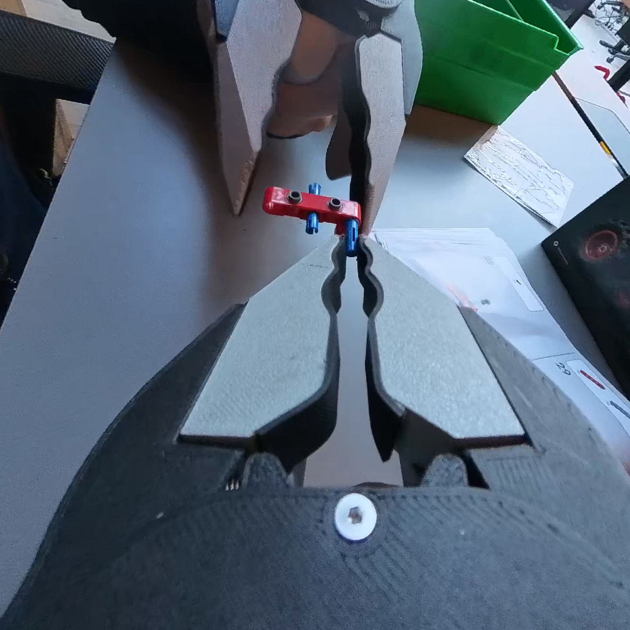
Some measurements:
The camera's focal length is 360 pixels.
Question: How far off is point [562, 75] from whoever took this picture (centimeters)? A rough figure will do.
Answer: Point [562, 75] sits about 52 cm away.

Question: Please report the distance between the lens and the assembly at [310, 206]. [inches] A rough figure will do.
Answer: That's 5 in.

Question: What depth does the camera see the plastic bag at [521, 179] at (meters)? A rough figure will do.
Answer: Approximately 0.34 m.

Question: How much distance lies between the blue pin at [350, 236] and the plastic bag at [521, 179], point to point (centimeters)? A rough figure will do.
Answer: It's about 31 cm.

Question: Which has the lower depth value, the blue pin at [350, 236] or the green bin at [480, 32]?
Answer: The blue pin is the nearer one.

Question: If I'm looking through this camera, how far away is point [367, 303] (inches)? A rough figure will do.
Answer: It's 5 in away.

